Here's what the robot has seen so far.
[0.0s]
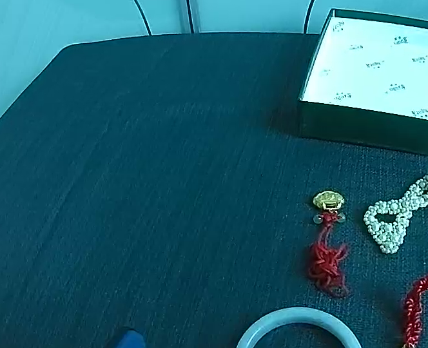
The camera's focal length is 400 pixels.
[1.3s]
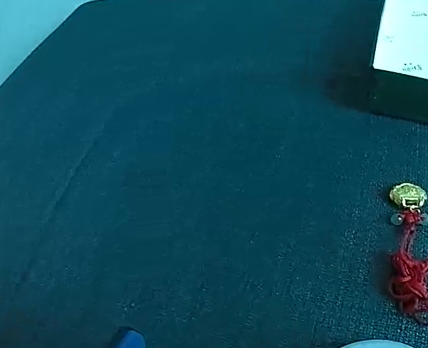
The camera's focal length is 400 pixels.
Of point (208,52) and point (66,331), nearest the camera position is point (66,331).
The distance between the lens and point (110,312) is 7.3 inches.
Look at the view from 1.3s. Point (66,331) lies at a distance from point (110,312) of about 1.1 inches.
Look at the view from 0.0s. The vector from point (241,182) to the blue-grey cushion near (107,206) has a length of 4.1 inches.
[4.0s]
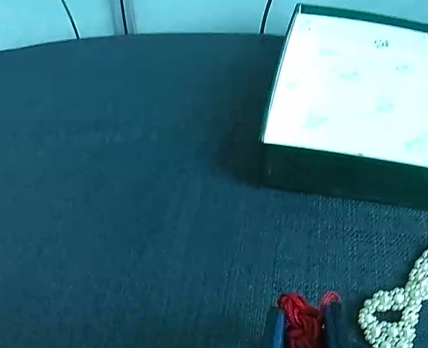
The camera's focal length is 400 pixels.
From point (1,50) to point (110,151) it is 11.3 inches.
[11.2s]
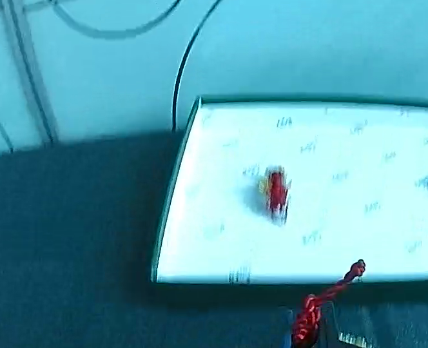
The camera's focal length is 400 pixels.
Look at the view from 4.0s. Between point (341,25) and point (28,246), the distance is 12.5 inches.
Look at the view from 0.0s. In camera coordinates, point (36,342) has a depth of 8.8 inches.
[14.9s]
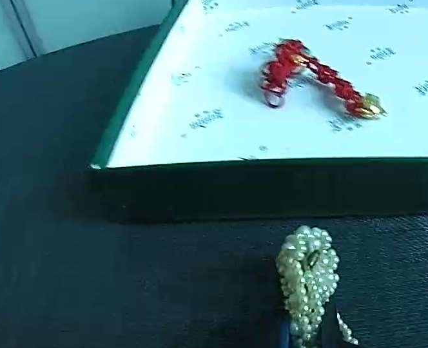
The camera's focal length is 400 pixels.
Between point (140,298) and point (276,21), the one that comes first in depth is point (140,298).
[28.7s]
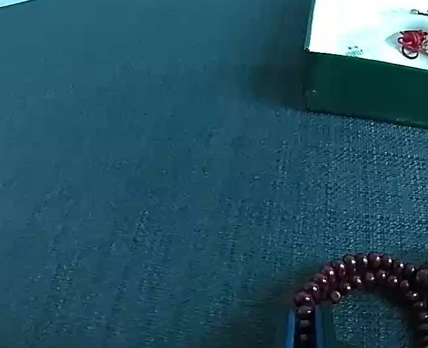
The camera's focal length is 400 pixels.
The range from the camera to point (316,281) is 5.1 inches.
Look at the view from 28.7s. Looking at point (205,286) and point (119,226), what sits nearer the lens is point (205,286).
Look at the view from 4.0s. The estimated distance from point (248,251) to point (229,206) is 1.3 inches.
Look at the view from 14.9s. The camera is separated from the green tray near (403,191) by 5.2 inches.
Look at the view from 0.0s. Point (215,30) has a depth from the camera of 20.7 inches.
